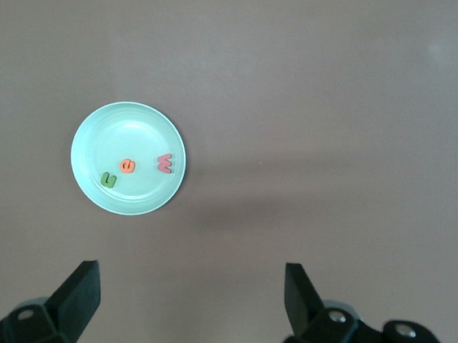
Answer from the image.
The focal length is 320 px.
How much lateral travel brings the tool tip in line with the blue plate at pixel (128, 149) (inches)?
left 5.6 inches
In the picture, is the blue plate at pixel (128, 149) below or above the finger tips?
above
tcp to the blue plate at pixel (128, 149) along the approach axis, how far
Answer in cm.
40.4 centimeters
